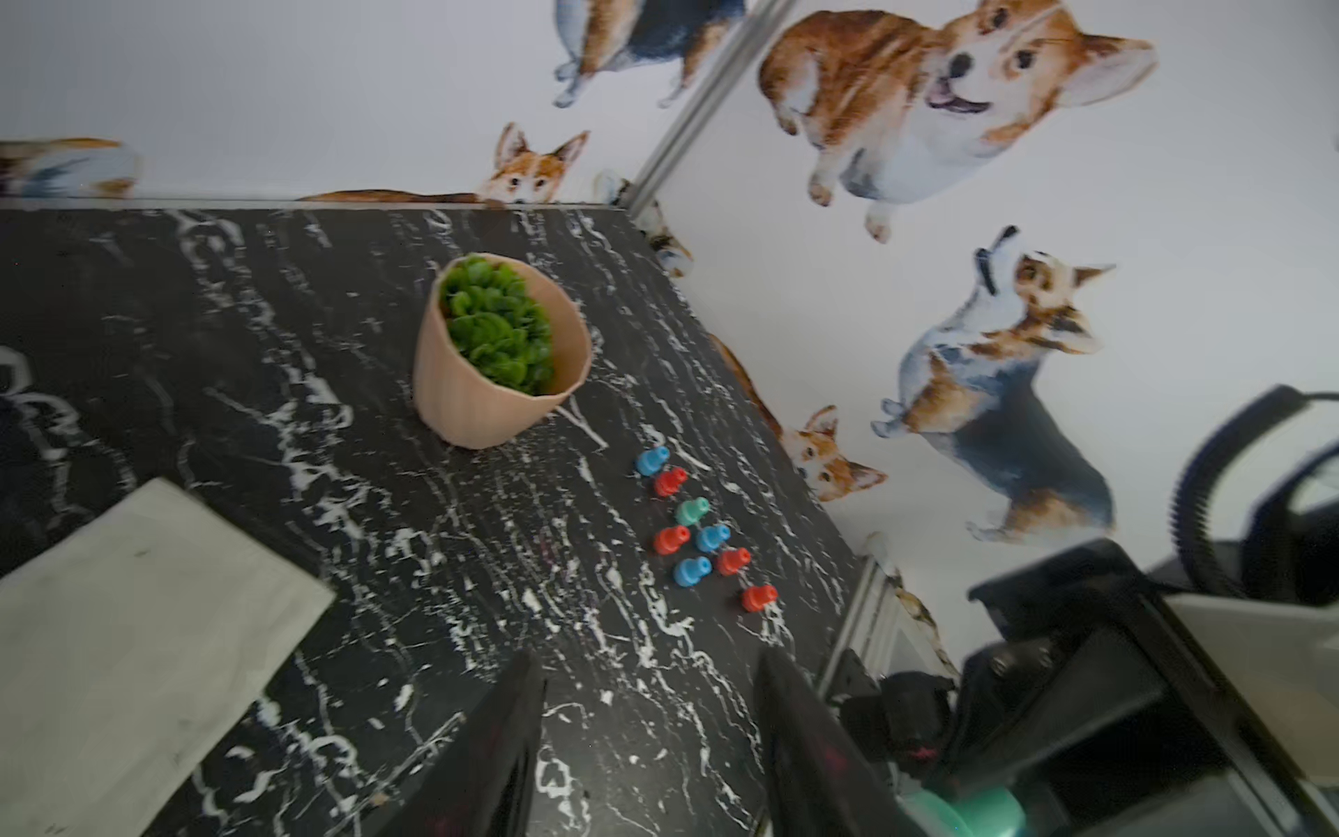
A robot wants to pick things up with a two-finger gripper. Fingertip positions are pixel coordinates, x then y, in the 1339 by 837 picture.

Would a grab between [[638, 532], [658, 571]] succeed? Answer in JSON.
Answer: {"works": false, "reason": "misses"}

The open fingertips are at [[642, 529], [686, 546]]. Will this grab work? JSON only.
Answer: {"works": true}

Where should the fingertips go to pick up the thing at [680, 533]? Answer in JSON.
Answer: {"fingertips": [[656, 523], [673, 561]]}

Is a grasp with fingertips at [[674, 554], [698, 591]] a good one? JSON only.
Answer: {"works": true}

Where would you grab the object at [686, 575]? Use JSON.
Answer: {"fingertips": [[678, 552], [694, 594]]}

